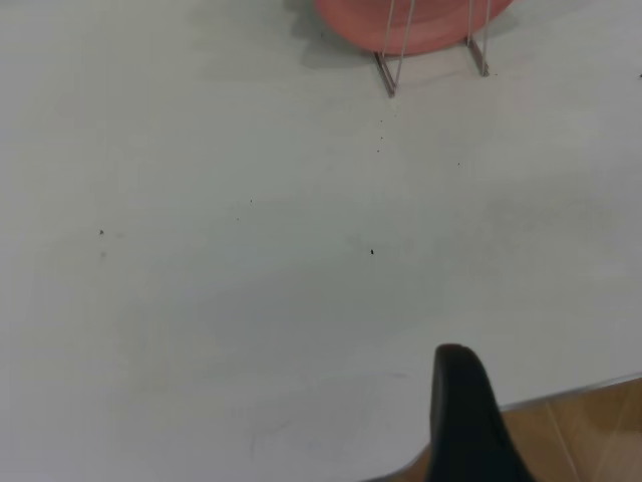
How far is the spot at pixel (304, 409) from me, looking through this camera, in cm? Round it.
42 centimetres
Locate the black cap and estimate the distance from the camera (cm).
No black cap in view, so I can't say.
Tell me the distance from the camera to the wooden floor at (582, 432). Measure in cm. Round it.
41 centimetres
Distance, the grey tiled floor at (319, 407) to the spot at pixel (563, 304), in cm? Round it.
No grey tiled floor in view, so I can't say.
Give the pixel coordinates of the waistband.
I don't see any waistband in this image.
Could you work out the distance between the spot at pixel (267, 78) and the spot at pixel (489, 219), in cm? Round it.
23 centimetres
